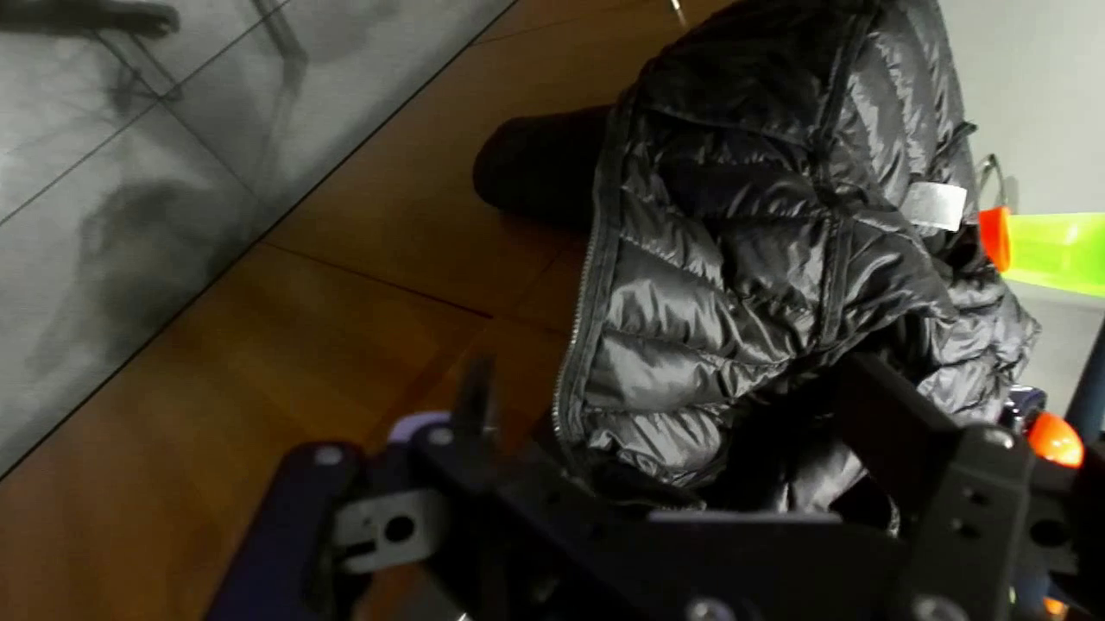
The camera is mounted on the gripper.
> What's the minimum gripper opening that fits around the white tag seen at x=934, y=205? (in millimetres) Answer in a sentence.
The white tag seen at x=934, y=205 measures 46 millimetres across.
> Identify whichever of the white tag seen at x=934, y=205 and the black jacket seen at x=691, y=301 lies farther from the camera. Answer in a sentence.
Between the white tag seen at x=934, y=205 and the black jacket seen at x=691, y=301, the one lying at greater depth is the white tag.
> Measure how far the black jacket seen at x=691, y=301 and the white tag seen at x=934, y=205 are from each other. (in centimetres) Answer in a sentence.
The 3D distance between the black jacket seen at x=691, y=301 and the white tag seen at x=934, y=205 comes to 27.4 centimetres.
